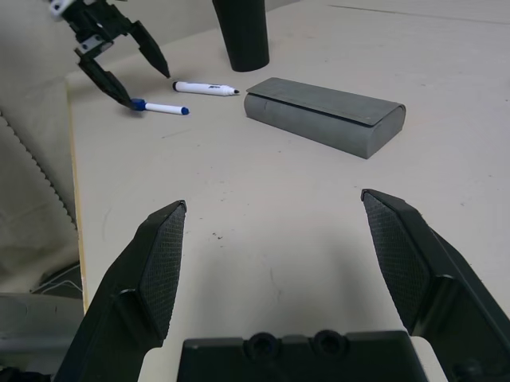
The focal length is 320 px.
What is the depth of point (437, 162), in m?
0.23
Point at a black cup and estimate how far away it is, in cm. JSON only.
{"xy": [241, 17], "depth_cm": 38.0}
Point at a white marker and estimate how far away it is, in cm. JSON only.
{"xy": [211, 89], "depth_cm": 38.3}
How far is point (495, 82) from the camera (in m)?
0.30
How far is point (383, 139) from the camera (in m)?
0.24
